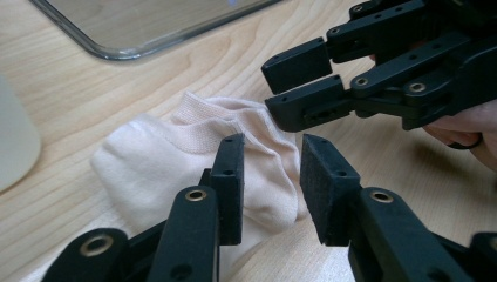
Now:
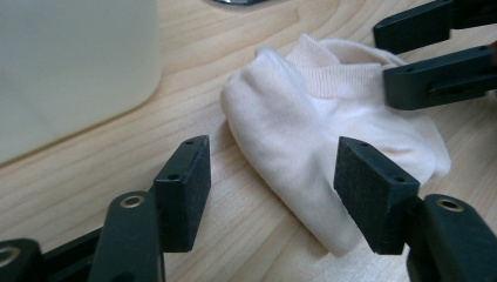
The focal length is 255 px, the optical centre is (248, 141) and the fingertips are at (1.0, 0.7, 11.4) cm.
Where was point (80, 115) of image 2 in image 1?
out of view
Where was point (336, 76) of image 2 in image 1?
[209, 132]
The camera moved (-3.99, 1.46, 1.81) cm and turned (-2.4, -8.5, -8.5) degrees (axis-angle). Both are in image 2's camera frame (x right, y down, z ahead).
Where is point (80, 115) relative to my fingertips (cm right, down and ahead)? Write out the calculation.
Same point in image 1: out of view, so can't triangulate
Depth: about 10.3 cm
Right of the camera = (x - centre x) * depth / focal length = (80 - 248) * 10.3 / 255 = -6.8 cm
Down from the camera = (y - centre y) * depth / focal length = (115 - 141) * 10.3 / 255 = -1.1 cm
From the fingertips = (right, down, depth) - fingertips = (-6.8, -1.1, 10.3) - (1.0, 0.7, 11.4) = (-7.8, -1.8, -1.1) cm
Between the fingers? no
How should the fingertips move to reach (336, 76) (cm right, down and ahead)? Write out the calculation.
Same point in image 1: (209, 132)
Lens distortion: small
Corrected for the turn = (209, 132) rotated by (2.4, 8.5, 8.5) degrees = (249, 119)
Shift in x = 249 - 336 = -87 px
Pixels from centre = 249 - 248 = 1 px
Depth = (focal length * move right - pixels from centre * move ahead) / shift = (255 * (-3.99) - 1 * 1.81) / (-87) = (-1017.45 - 1.81) / (-87) = -1019.26 / (-87) = 11.7 cm
Right of the camera = (x - centre x) * depth / focal length = (336 - 248) * 11.7 / 255 = 4.0 cm
Down from the camera = (y - centre y) * depth / focal length = (76 - 141) * 11.7 / 255 = -3.0 cm
From the fingertips = (right, down, depth) - fingertips = (4.0, -3.0, 11.7) - (1.0, 0.7, 11.4) = (3.0, -3.7, 0.3) cm
Between the fingers? no
